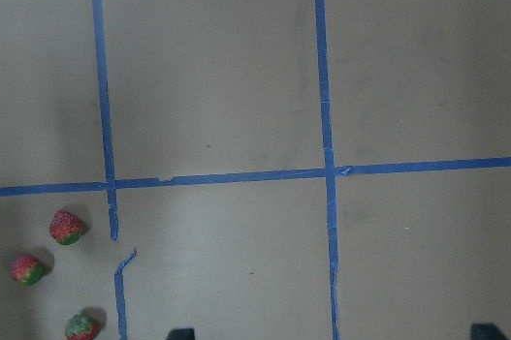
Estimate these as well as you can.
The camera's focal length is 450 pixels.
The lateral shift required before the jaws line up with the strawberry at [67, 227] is 27 cm left.
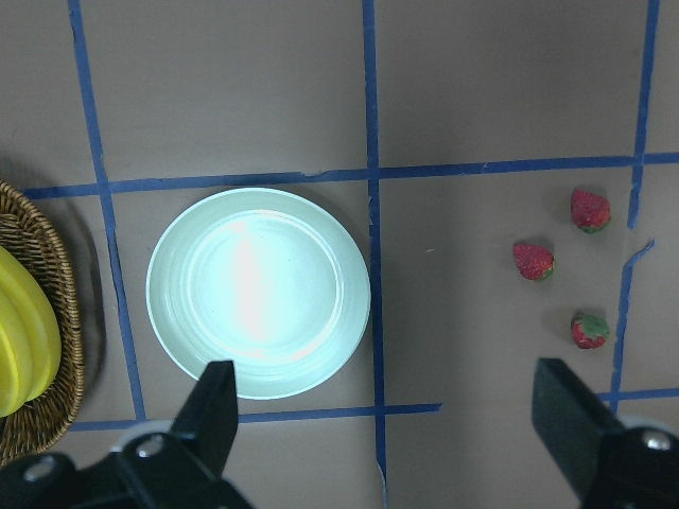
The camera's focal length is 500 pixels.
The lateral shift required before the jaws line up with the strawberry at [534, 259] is 15 cm right.
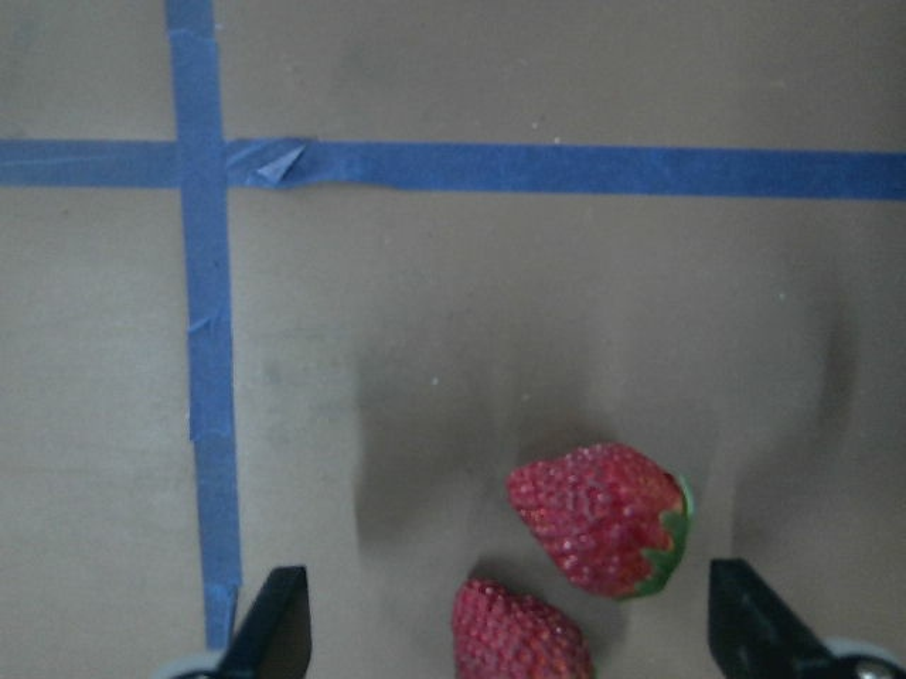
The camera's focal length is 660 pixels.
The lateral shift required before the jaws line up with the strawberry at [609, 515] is 2 cm right.
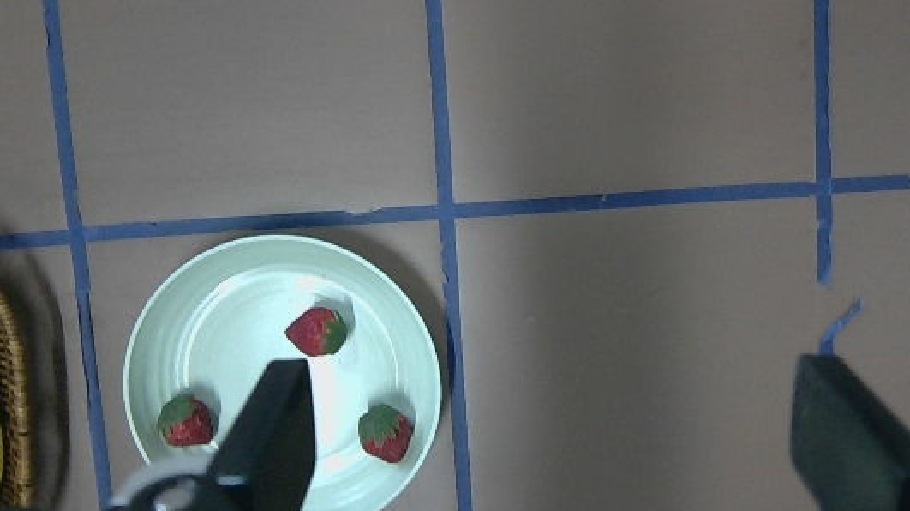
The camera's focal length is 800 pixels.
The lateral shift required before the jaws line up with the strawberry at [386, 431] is 8 cm left.
